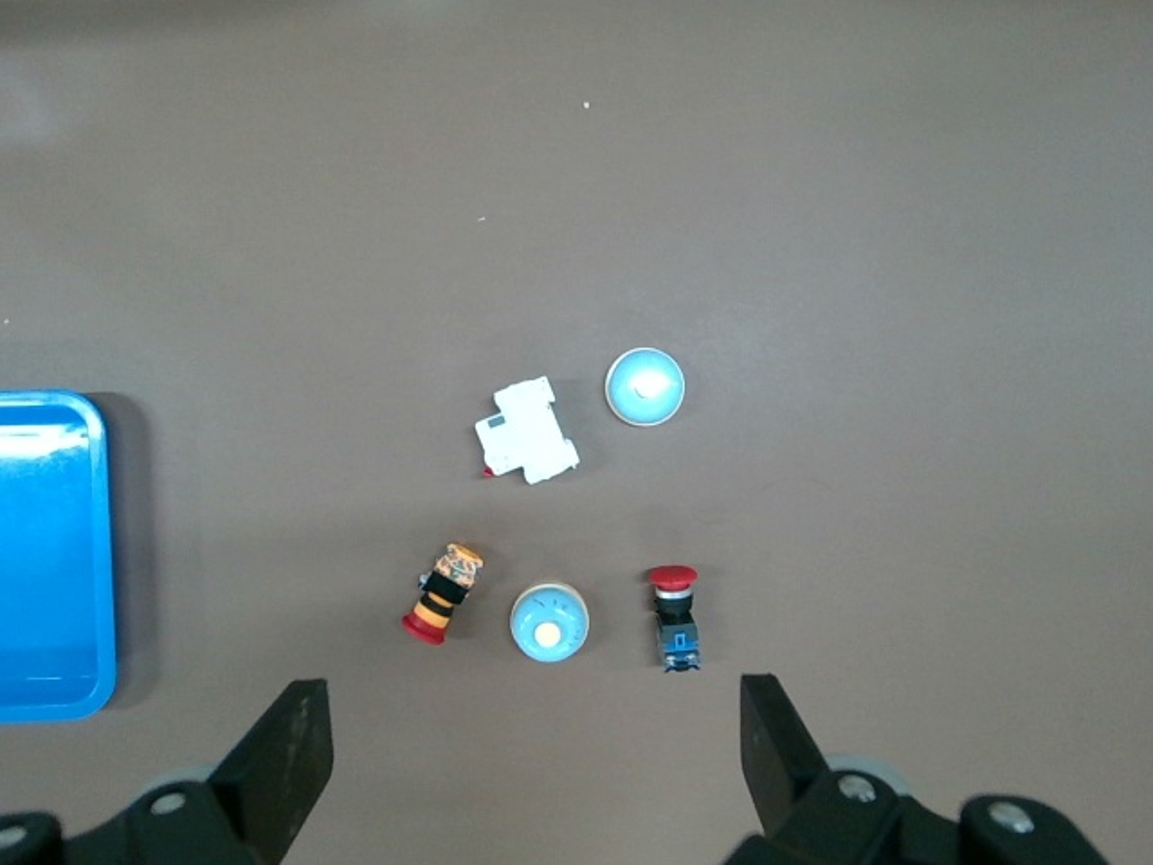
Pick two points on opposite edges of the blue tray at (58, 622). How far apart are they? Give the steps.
Actual size ≈ 26.1 cm
Edges: (57, 391), (57, 719)
Apparent size = 719 - 391 = 328 px
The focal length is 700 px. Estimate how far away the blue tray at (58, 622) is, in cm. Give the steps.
Depth = focal length * actual size / apparent size = 700 * 26.1 / 328 = 55.7 cm
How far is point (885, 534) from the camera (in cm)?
58.0
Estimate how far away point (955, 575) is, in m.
0.581
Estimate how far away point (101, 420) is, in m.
0.550
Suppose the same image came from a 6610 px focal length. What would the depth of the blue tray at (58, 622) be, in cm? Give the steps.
Depth = focal length * actual size / apparent size = 6610 * 26.1 / 328 = 526.0 cm
